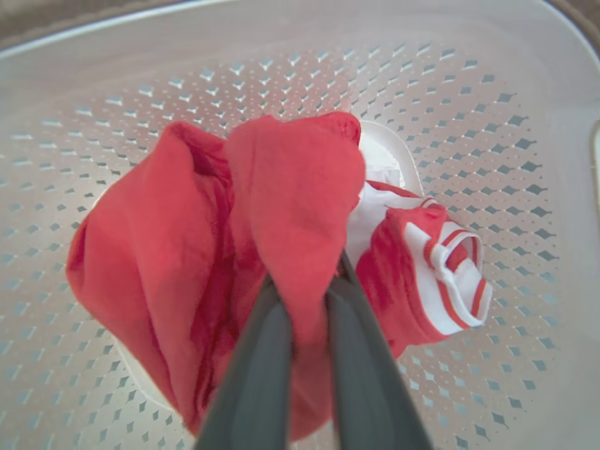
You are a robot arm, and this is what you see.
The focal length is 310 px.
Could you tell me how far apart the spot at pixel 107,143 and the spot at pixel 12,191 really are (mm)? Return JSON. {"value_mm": 42}
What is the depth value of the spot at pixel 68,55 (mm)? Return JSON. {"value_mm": 91}
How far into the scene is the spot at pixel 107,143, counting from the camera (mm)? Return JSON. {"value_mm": 147}
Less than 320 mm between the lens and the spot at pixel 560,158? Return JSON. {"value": true}
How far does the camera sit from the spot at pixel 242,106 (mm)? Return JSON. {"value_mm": 162}
